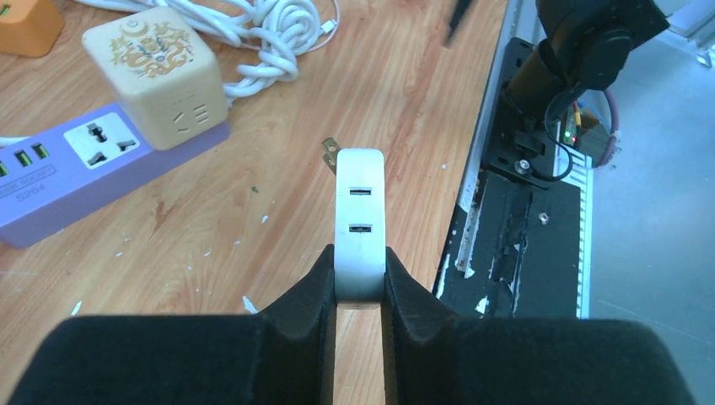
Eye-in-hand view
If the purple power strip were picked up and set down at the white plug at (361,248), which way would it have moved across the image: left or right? right
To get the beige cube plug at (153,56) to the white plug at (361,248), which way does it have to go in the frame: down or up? down
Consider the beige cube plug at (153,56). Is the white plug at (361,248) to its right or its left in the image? right
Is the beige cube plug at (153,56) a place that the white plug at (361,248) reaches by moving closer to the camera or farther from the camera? farther
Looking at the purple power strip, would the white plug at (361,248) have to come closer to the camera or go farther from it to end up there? farther
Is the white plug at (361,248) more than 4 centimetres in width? no
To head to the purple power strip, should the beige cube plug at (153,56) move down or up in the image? down
